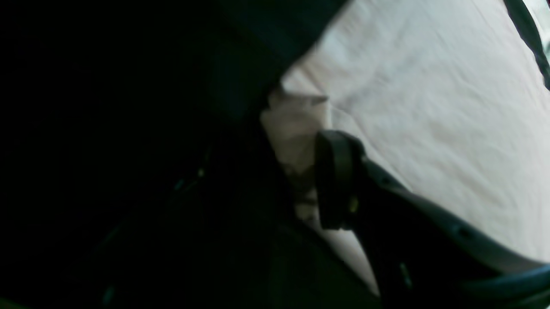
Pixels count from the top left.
I'd like the distance from the camera to the T-shirt near (429, 107). Use cm. A rough figure will do.
19
With the point at (387, 150) as zero, what's the depth of the point at (501, 153)? Use cm. A rough figure will do.
7
The T-shirt near (429, 107) from the point at (387, 150), distance? Use cm. A rough figure will do.
7
In this image, which is closer: the point at (524, 114) or the point at (355, 34)?
point at (355, 34)
So how far is the point at (332, 103) from the point at (355, 34)? Use cm. A rough figure will do.
6
